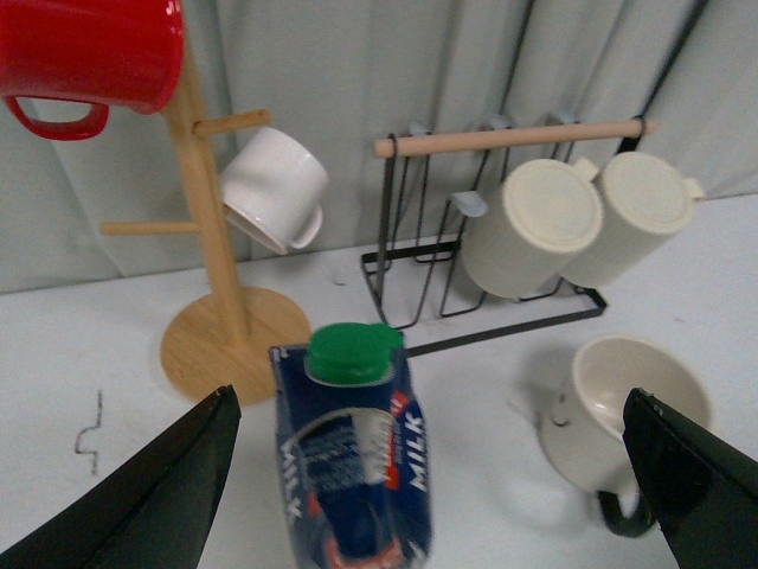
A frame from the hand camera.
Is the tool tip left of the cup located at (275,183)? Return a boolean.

False

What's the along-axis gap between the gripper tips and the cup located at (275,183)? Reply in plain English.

The remaining forward travel before the fingers are even with the cup located at (275,183) is 23.9 cm.

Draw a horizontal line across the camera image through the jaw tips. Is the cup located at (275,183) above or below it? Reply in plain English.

In the camera image, the cup located at (275,183) is above the jaw tips.

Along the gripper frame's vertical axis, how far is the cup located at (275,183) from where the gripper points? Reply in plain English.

In the tool frame, the vertical correction needed to align with the cup located at (275,183) is 2.7 cm down.

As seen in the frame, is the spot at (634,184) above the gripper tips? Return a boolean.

True.

